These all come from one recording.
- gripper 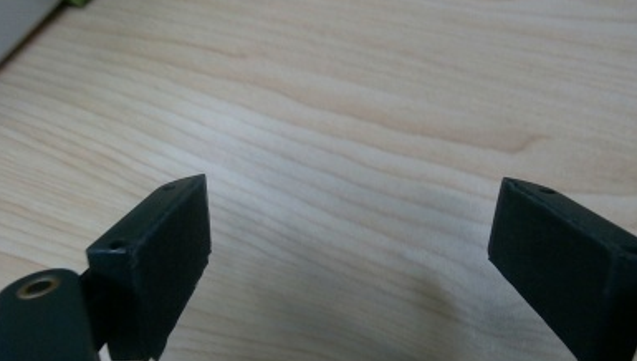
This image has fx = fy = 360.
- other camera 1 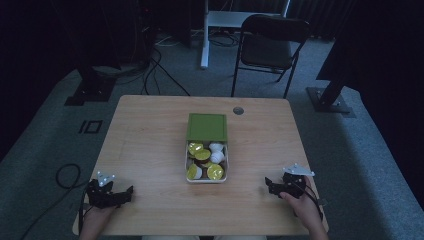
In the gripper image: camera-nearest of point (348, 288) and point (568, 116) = point (348, 288)
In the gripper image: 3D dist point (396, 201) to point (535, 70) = 10 centimeters
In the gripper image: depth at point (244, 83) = 16 centimeters
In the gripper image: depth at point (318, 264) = 12 centimeters
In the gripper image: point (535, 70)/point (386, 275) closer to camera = point (386, 275)
